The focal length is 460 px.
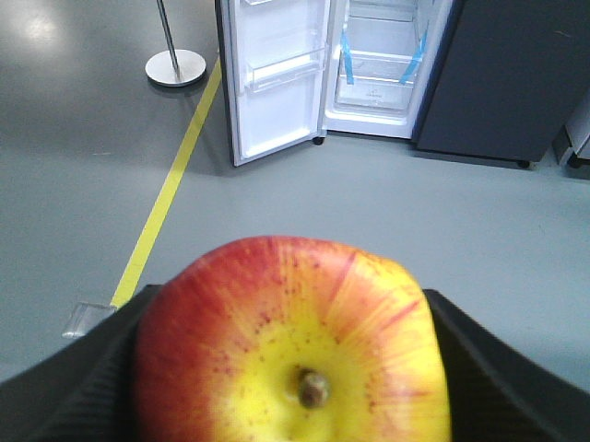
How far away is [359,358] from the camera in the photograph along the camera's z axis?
0.086m

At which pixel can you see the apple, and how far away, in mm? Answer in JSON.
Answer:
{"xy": [290, 342], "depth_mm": 88}

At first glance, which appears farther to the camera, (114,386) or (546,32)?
(546,32)

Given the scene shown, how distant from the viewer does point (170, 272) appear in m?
1.431

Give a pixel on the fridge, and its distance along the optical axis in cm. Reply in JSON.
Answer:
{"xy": [383, 64], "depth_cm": 166.3}

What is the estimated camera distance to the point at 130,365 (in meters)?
0.090

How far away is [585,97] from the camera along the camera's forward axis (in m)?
1.688

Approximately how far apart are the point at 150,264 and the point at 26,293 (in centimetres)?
36.3

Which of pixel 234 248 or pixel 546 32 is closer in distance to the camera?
pixel 234 248

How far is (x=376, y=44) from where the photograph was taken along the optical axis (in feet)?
6.337

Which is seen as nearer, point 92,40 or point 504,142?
point 504,142

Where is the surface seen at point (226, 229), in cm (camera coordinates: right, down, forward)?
(-23.0, 7.9, 154.3)

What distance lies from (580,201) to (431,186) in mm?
539

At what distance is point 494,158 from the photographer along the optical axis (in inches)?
71.40

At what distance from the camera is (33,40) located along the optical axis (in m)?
2.306

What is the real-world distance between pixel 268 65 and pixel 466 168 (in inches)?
34.65

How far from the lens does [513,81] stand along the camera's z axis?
59.84 inches

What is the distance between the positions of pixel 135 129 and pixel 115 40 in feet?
2.391

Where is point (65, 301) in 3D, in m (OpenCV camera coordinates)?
(-0.675, 0.282, 1.359)
